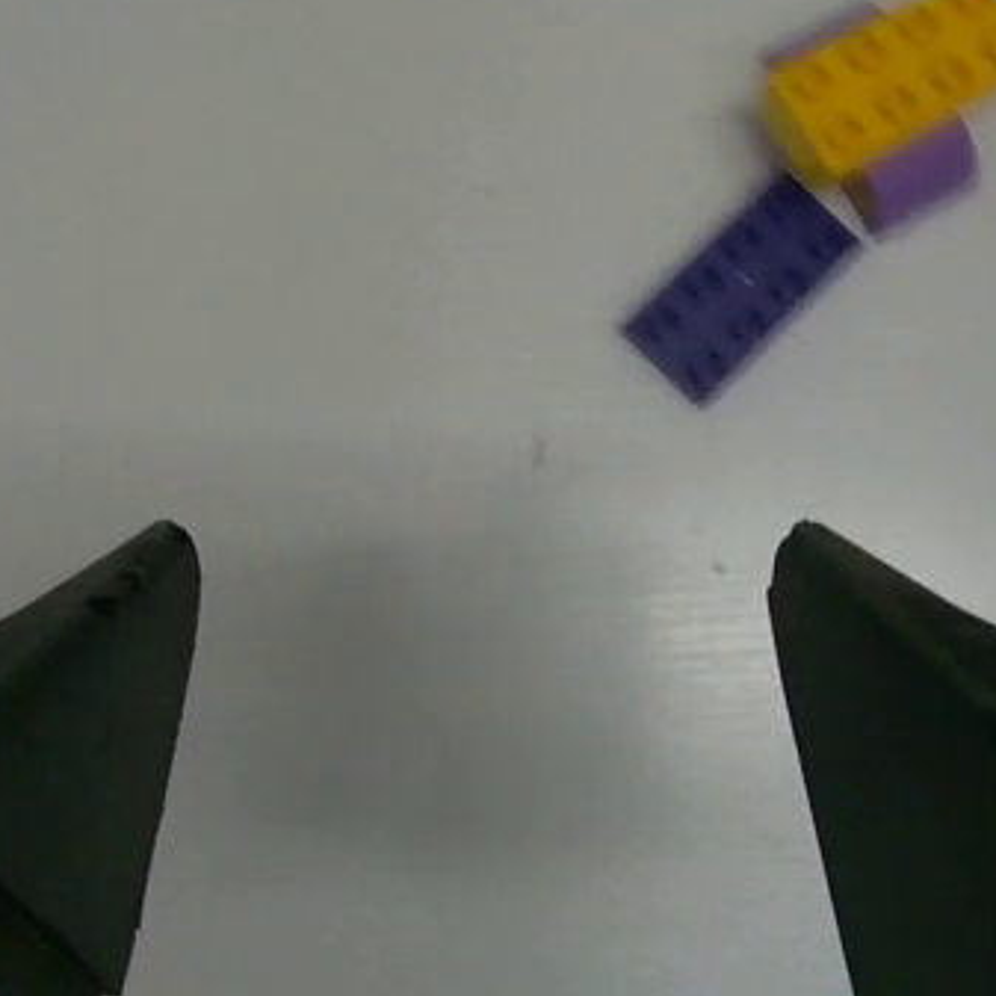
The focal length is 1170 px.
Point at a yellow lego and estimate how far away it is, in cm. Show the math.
Position in the image: (882, 84)
Opposite edges: (871, 25), (924, 131)
Size in the image = √((924 - 871)² + (131 - 25)²) = 119 px
Real size ≈ 3.0 cm
Depth = focal length × real size / size in the image = 1170 × 3.0 / 119 = 29.5 cm
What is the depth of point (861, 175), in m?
0.31
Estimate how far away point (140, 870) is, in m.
0.12
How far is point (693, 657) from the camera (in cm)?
30.5
